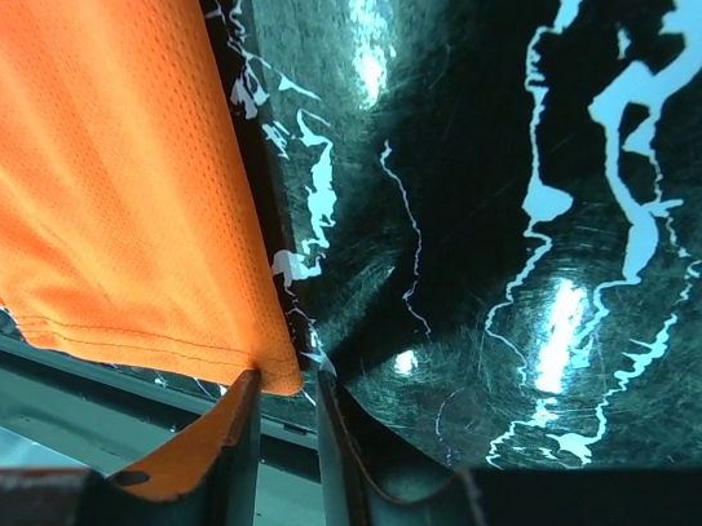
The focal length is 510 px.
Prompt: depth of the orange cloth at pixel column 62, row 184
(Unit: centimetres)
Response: The orange cloth at pixel column 62, row 184 sits about 12.6 cm away.

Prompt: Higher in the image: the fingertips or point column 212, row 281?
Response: Point column 212, row 281 is higher in the image.

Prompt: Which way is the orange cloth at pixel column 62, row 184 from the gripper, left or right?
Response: Looks like left.

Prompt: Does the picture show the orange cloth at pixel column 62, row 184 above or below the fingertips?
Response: In the picture, the orange cloth at pixel column 62, row 184 is above the fingertips.

